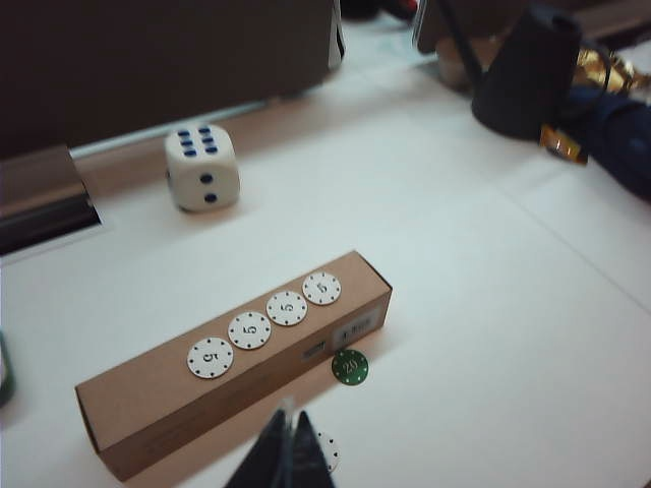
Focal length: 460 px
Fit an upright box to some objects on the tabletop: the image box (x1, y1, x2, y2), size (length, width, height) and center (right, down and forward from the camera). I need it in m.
1. cardboard box: [75, 252, 392, 481]; [0.285, 0.070, 0.068]; [-0.070, 0.108, 0.447] m

